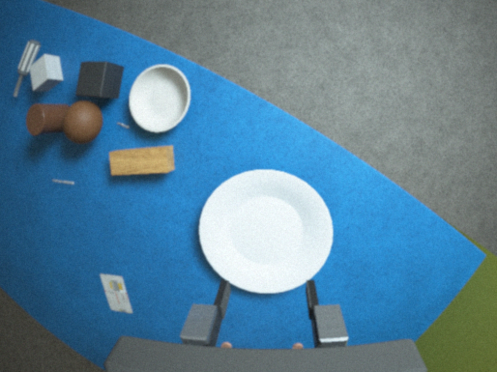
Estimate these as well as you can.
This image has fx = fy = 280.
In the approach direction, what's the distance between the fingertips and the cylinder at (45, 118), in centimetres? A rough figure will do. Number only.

17

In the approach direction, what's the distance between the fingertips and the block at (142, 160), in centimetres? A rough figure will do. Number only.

20

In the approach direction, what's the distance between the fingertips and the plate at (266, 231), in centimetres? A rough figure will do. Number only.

22

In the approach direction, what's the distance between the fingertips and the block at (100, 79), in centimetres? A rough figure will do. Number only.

18

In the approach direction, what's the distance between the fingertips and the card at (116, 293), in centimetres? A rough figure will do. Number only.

22

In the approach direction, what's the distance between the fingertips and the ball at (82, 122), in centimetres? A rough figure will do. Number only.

17

